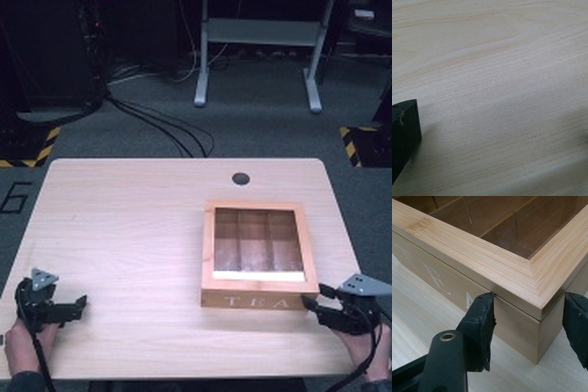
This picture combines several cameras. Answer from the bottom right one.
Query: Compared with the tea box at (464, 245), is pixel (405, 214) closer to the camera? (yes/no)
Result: No.
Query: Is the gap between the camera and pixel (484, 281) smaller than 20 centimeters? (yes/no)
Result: Yes.
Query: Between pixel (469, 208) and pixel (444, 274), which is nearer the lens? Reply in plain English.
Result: Comparing pixel (444, 274) and pixel (469, 208), the smaller distance from the camera belongs to pixel (444, 274).
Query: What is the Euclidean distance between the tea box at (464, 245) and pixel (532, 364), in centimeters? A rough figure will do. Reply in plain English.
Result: As the crow flies, the tea box at (464, 245) to pixel (532, 364) is 11 centimeters.
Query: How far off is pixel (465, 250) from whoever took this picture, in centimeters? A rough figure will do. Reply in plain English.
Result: The image puts pixel (465, 250) at a depth of 10 centimeters.
